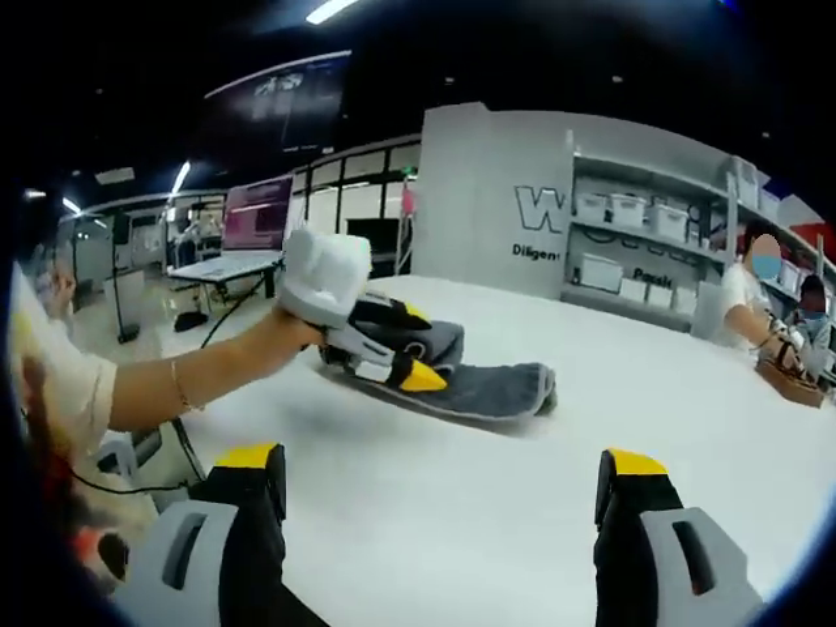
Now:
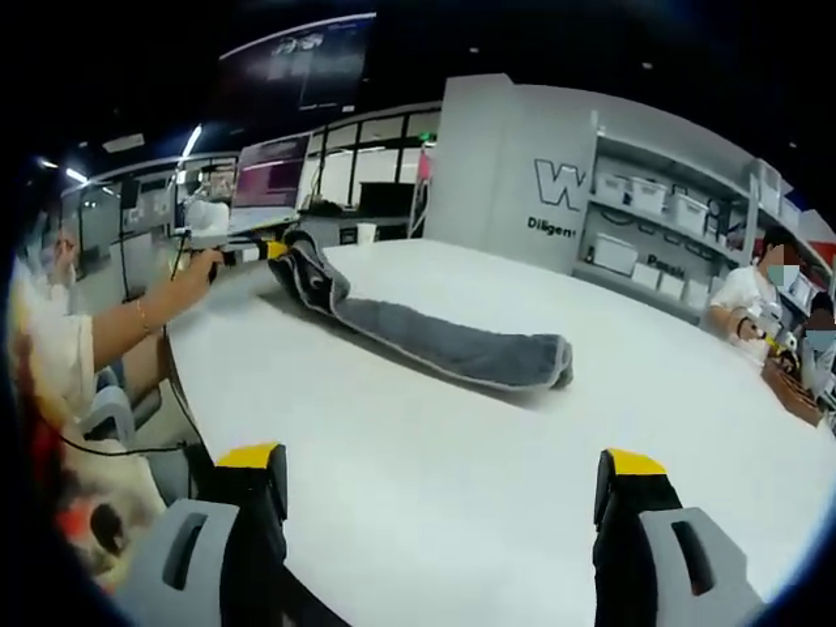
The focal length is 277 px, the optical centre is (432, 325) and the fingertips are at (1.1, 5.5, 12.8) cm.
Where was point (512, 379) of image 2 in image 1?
[496, 410]
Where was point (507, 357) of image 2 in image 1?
[491, 389]
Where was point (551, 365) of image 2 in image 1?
[534, 392]
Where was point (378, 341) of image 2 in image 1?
[368, 383]
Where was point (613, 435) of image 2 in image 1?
[609, 442]
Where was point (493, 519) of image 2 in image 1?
[485, 541]
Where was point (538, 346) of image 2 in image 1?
[521, 376]
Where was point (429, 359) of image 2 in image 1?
[416, 398]
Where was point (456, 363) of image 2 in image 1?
[443, 399]
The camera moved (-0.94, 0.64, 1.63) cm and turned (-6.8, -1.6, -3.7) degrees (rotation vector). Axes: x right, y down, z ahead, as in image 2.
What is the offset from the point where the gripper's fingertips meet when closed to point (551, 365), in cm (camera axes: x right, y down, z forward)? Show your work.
Same point in image 1: (534, 392)
Lens distortion: too large to triangulate
Depth by eye ≈ 29.1 cm
Right of the camera ≈ 13.5 cm
Down from the camera ≈ 4.5 cm
From the fingertips = (right, down, depth) − fingertips = (13.5, 4.5, 29.1) − (1.1, 5.5, 12.8) = (12.4, -1.0, 16.3) cm
Between the fingers? no
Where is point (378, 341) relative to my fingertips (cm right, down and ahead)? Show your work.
Same point in image 1: (368, 383)
Lens distortion: small
Without the rotation = (368, 383) rotated by (6.8, 1.6, 3.7) degrees = (375, 345)
Parallax in y = 345 − 341 = 4 px, too small to triangulate
Depth by eye ≈ 36.7 cm
Right of the camera ≈ -7.4 cm
Down from the camera ≈ 2.2 cm
From the fingertips = (right, down, depth) − fingertips = (-7.4, 2.2, 36.7) − (1.1, 5.5, 12.8) = (-8.5, -3.3, 23.9) cm
Between the fingers? no
